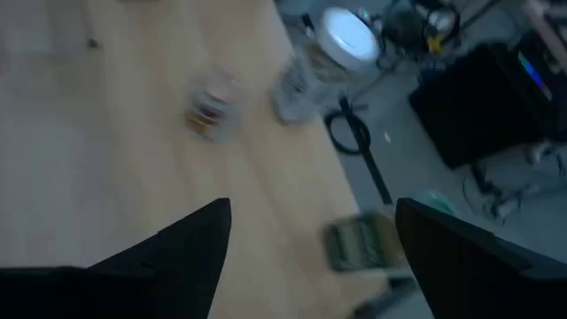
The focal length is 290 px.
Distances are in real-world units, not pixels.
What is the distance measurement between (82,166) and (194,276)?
332 mm

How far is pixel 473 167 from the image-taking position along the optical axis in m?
2.074

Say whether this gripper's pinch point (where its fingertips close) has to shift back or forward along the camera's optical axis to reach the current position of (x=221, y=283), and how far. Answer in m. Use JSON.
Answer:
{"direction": "forward", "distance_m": 0.105}

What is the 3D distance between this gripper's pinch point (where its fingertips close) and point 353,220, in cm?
12.1

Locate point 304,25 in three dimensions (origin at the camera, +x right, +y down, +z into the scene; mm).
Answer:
(118, -861, 1822)

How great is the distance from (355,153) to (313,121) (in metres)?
1.358

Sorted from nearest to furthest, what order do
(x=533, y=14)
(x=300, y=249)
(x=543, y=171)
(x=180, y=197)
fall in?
(x=180, y=197) → (x=300, y=249) → (x=533, y=14) → (x=543, y=171)

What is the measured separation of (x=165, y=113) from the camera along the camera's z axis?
0.802 feet

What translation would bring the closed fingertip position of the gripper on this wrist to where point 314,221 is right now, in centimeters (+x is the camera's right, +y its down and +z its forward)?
(1.7, 3.7, 15.9)

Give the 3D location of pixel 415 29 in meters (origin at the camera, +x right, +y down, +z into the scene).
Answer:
(1.048, -1.067, 2.324)

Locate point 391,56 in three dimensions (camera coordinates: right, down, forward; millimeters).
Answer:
(792, -790, 2162)

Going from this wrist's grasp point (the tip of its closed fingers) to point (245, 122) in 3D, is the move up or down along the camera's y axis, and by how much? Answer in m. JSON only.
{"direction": "up", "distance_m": 0.055}

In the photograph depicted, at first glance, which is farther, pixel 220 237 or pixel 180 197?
pixel 180 197

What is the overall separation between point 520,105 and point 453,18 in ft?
3.145

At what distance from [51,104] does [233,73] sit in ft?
0.760

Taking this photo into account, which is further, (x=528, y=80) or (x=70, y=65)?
(x=528, y=80)

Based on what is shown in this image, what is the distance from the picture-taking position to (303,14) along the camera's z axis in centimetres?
185.9

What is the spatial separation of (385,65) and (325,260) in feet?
6.884

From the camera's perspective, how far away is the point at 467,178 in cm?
200.0

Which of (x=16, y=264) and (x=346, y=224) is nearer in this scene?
(x=346, y=224)

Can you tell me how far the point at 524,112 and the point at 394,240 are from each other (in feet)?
5.864

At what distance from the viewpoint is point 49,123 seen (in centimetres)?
33.1

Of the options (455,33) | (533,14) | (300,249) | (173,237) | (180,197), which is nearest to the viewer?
(173,237)

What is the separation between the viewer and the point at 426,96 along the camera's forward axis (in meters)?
1.915

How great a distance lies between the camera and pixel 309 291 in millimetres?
240

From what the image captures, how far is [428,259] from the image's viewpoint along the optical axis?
0.281 ft

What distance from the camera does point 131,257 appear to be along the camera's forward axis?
0.203ft
